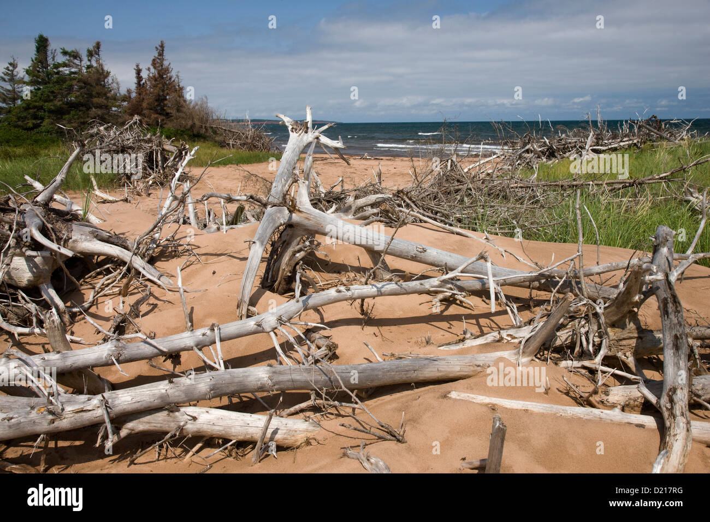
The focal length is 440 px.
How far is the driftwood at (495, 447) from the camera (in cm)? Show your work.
Edges: (499, 414), (490, 473)
True span ≈ 28.9 cm
Span in pixels = √((499 - 490)² + (473 - 414)²) = 60 px
Depth = focal length × true span / span in pixels = 440 × 28.9 / 60 = 211.9 cm
